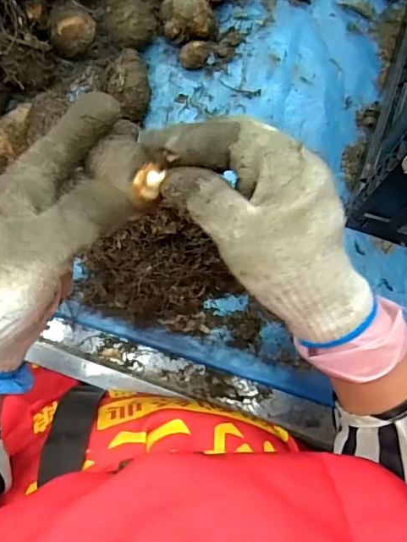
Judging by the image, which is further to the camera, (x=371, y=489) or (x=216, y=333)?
(x=216, y=333)

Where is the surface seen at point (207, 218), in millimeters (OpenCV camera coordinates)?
(2, -29, 263)

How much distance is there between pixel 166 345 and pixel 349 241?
0.201 m

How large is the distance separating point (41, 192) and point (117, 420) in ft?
0.570

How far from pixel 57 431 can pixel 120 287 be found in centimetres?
14.0

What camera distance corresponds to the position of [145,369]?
0.446 meters

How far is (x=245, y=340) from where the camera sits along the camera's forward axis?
451 millimetres

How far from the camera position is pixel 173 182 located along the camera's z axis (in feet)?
0.845

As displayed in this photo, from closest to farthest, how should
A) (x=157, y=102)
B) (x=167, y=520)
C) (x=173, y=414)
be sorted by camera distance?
(x=167, y=520), (x=173, y=414), (x=157, y=102)

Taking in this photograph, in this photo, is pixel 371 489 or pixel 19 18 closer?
pixel 371 489

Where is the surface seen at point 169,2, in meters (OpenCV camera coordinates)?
(-0.032, -0.251, 0.439)

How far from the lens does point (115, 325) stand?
44.4 centimetres

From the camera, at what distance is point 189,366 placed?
1.478 ft

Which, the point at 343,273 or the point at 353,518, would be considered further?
the point at 343,273

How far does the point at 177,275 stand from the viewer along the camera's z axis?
16.96 inches

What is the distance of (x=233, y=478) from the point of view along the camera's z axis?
224 mm

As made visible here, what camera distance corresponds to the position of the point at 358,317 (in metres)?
0.268

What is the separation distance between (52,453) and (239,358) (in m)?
0.193

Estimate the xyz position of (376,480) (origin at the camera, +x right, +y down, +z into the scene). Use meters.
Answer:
(0.090, 0.109, 0.256)

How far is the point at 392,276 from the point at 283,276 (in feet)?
0.819

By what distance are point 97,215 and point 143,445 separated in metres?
0.158

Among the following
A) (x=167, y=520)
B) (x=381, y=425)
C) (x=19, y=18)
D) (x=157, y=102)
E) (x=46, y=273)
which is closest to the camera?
(x=167, y=520)

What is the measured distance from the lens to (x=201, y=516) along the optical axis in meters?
0.200
